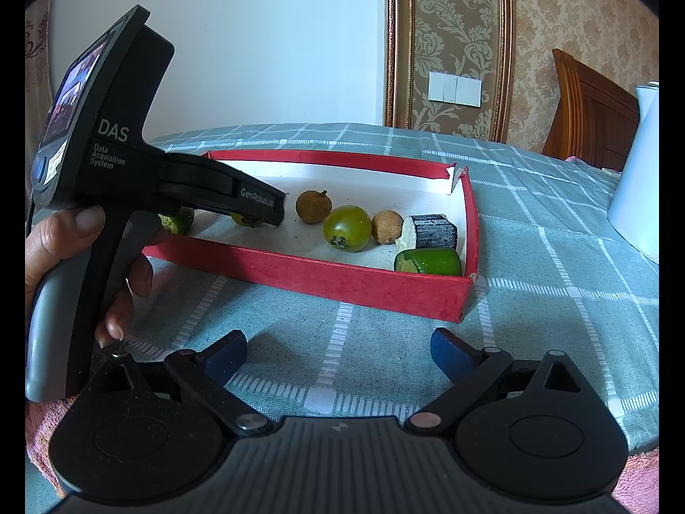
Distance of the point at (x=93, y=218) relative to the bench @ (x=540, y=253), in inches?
~12.4 inches

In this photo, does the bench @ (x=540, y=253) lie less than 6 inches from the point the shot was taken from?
No

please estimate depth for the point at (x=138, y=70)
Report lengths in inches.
3.7 inches.

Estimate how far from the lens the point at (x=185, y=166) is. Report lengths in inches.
Approximately 4.8 inches.

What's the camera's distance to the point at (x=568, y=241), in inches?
About 9.5 inches.

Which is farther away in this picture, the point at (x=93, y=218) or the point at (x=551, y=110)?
The point at (x=551, y=110), by depth.

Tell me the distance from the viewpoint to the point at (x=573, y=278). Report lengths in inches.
7.7 inches.

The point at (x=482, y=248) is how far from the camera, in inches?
Its depth is about 9.0 inches.

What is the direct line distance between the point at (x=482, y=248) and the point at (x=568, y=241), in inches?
4.7 inches

